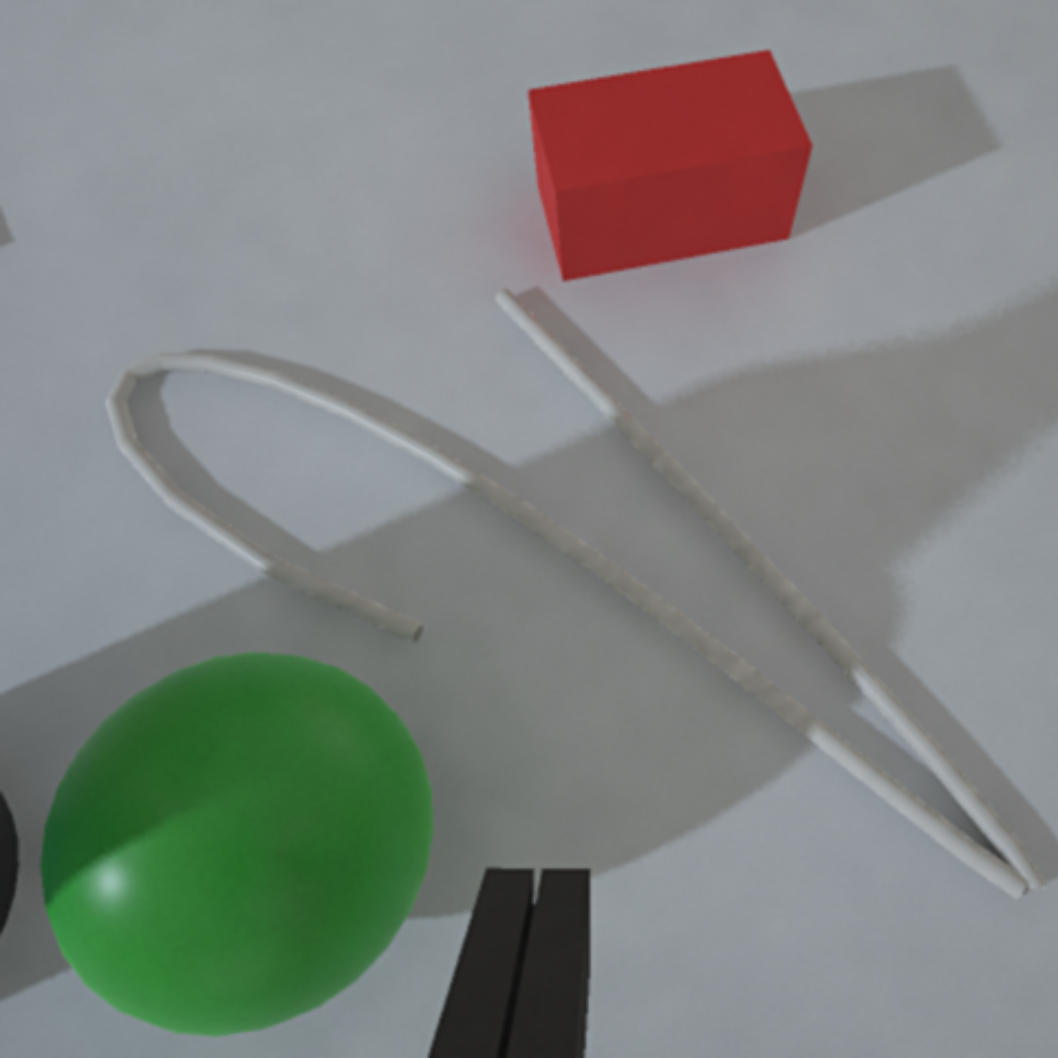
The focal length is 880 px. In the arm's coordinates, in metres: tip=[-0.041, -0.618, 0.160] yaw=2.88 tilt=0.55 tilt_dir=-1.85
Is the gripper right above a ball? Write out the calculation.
Ball: pixel (236, 843)
Where the gripper would land: (567, 914)
Offset right in the image ≈ -0.040 m
Offset up in the image ≈ 0.008 m
Image right, in the arm's axes = (cos(yaw), sin(yaw)) = (cos(2.88), sin(2.88)) = (-0.966, 0.259)
Image up, in the arm's axes = (-sin(yaw), cos(yaw)) = (-0.259, -0.966)
Move = offset right × image right + offset up × image up = -0.040 × (-0.966, 0.259) + 0.008 × (-0.259, -0.966) = (0.037, -0.018) m
New position = tip + move = (-0.041, -0.618) + (0.037, -0.018) = (-0.004, -0.636) m
Distance to move = √(0.037² + (-0.018)²) = 0.041 m
Lined up (within 0.02 m)? 0.041 ≥ 0.02, so no
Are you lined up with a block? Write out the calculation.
Block: pixel (668, 164)
Where the gripper would land: (567, 914)
Offset right in the image ≈ 0.021 m
Offset up in the image ≈ 0.154 m
Image right, in the arm's axes = (cos(yaw), sin(yaw)) = (cos(2.88), sin(2.88)) = (-0.966, 0.259)
Image up, in the arm's axes = (-sin(yaw), cos(yaw)) = (-0.259, -0.966)
Move = offset right × image right + offset up × image up = 0.021 × (-0.966, 0.259) + 0.154 × (-0.259, -0.966) = (-0.060, -0.143) m
New position = tip + move = (-0.041, -0.618) + (-0.060, -0.143) = (-0.101, -0.761) m
Distance to move = √((-0.060)² + (-0.143)²) = 0.155 m
Lined up (within 0.02 m)? 0.155 ≥ 0.02, so no
